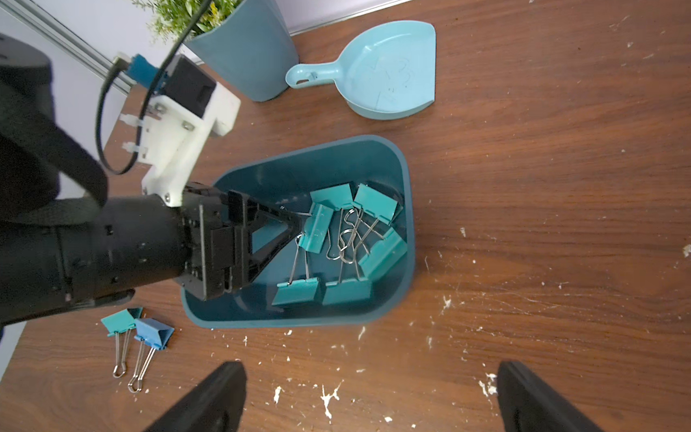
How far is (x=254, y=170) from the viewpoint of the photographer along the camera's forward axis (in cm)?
32.3

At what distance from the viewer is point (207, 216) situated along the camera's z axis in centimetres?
18.2

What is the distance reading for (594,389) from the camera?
7.72 inches

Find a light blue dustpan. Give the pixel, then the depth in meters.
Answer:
(383,74), 0.382 meters

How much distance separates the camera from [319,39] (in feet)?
1.557

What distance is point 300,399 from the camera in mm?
274

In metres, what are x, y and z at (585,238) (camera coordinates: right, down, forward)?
(0.211, 0.019, 0.233)

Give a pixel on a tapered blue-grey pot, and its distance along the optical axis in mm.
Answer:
(249, 49), 372 mm

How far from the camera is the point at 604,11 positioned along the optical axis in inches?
12.00

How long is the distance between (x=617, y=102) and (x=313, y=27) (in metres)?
0.451

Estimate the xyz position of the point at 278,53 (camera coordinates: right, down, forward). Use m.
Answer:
(-0.098, -0.222, 0.411)

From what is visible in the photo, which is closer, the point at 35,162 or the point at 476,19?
the point at 35,162

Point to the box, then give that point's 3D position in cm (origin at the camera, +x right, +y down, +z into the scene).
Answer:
(408, 212), at (5.3, -0.2, 22.8)

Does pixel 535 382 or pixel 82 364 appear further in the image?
pixel 82 364

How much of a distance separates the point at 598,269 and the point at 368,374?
0.218 m

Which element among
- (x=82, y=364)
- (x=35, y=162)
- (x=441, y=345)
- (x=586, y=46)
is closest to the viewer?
(x=35, y=162)

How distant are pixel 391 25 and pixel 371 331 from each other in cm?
38.1

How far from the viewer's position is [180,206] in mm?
195

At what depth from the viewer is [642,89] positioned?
259 mm

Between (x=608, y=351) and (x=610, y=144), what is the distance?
17.6cm
